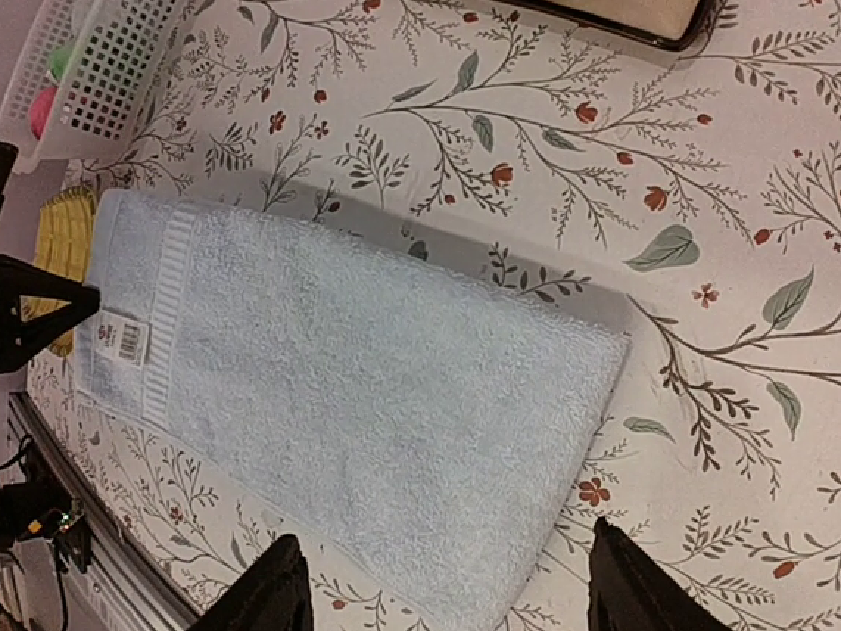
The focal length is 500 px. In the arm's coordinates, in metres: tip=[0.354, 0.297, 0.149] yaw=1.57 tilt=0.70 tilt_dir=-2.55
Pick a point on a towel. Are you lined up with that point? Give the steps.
Towel: pixel (405, 406)
Going straight down, the gripper lands at: (571, 453)
Offset right in the image ≈ -0.081 m
Offset up in the image ≈ 0.020 m
Image right, in the arm's axes = (cos(yaw), sin(yaw)) = (cos(1.57), sin(1.57)) = (0.001, 1.000)
Image up, in the arm's axes = (-sin(yaw), cos(yaw)) = (-1.000, 0.001)
Move = offset right × image right + offset up × image up = -0.081 × (0.001, 1.000) + 0.020 × (-1.000, 0.001) = (-0.020, -0.081) m
Target = tip + move = (0.354, 0.297) + (-0.020, -0.081) = (0.334, 0.216) m
Length of the move = √((-0.020)² + (-0.081)²) = 0.083 m
Lined up (within 0.02 m)? 0.083 ≥ 0.02, so no
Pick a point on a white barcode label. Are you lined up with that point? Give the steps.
White barcode label: pixel (121, 341)
Going straight down, the gripper lands at: (571, 453)
Offset right in the image ≈ -0.281 m
Offset up in the image ≈ 0.056 m
Image right, in the arm's axes = (cos(yaw), sin(yaw)) = (cos(1.57), sin(1.57)) = (0.001, 1.000)
Image up, in the arm's axes = (-sin(yaw), cos(yaw)) = (-1.000, 0.001)
Move = offset right × image right + offset up × image up = -0.281 × (0.001, 1.000) + 0.056 × (-1.000, 0.001) = (-0.056, -0.281) m
Target = tip + move = (0.354, 0.297) + (-0.056, -0.281) = (0.298, 0.016) m
Length of the move = √((-0.056)² + (-0.281)²) = 0.287 m
Lined up (within 0.02 m)? 0.287 ≥ 0.02, so no
